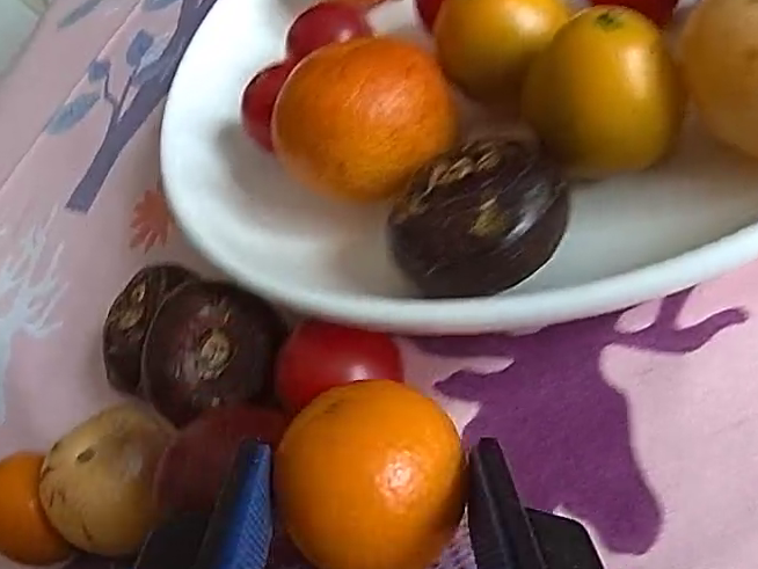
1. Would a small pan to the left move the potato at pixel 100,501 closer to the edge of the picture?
No
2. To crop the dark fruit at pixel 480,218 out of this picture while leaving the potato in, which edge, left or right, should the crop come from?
Right
